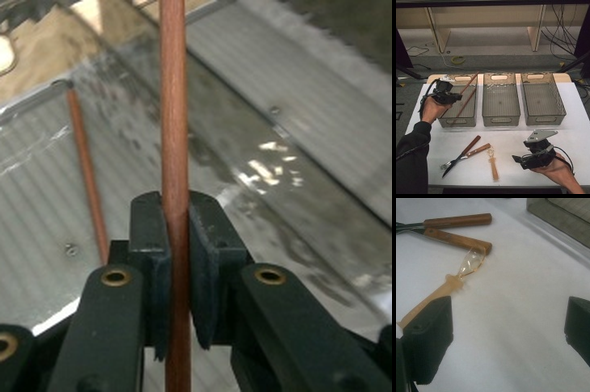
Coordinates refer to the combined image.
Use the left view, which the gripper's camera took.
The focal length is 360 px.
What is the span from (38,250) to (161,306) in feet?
0.518

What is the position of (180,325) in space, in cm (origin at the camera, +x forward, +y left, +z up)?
(9.3, 0.4, -3.4)

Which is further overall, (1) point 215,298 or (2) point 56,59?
(2) point 56,59

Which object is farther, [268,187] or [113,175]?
[113,175]

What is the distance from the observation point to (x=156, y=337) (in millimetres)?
77

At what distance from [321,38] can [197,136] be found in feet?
0.641

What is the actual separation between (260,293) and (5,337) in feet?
0.149

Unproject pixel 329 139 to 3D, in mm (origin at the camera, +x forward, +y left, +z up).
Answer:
(281, -97, 42)

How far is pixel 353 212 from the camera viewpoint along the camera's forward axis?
17.4cm

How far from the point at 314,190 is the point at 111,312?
14.7 cm

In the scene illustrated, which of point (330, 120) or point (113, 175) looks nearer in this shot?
point (113, 175)

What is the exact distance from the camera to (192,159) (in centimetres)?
19.1

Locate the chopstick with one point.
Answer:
[172,123]

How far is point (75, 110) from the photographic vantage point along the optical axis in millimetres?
256

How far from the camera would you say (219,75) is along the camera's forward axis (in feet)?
0.640

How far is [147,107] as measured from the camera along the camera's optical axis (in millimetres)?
197

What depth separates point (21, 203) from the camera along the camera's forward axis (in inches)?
8.66

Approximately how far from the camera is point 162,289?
0.078 metres
